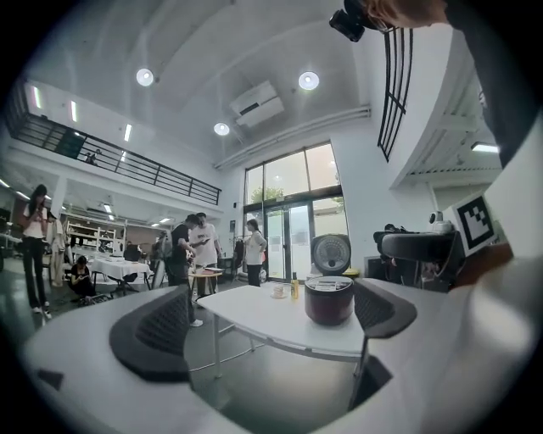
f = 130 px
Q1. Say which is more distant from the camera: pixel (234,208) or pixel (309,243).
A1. pixel (234,208)

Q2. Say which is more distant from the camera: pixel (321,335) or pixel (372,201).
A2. pixel (372,201)

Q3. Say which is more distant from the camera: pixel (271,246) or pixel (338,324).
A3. pixel (271,246)

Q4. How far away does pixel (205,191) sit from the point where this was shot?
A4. approximately 475 cm

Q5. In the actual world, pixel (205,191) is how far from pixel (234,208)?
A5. approximately 143 cm

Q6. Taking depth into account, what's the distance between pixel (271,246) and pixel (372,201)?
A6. approximately 313 cm

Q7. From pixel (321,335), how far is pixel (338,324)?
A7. approximately 12 cm

